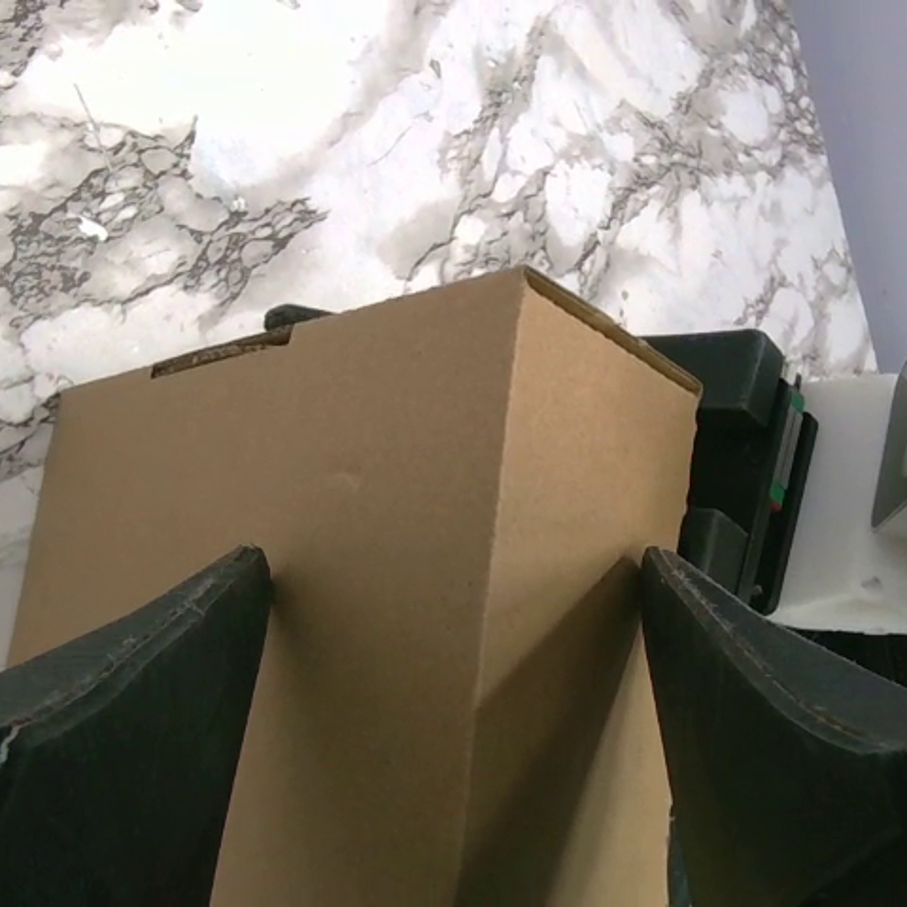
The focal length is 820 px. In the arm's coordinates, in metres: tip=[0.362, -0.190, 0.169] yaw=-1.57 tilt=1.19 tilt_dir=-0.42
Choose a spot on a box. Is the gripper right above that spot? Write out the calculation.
Box: at (431, 443)
Where the gripper would land: (451, 566)
Error right in the image: about -0.018 m
Error up in the image: about 0.019 m
Image right, in the arm's axes = (cos(yaw), sin(yaw)) = (cos(-1.57), sin(-1.57)) = (0.001, -1.000)
Image up, in the arm's axes = (-sin(yaw), cos(yaw)) = (1.000, 0.001)
Move = error right * image right + error up * image up = -0.018 * (0.001, -1.000) + 0.019 * (1.000, 0.001) = (0.019, 0.018) m
Target = tip + move = (0.362, -0.190) + (0.019, 0.018) = (0.381, -0.172) m
Distance to move = sqrt(0.019^2 + 0.018^2) = 0.026 m
Lined up (within 0.02 m)? 0.026 >= 0.02, so no
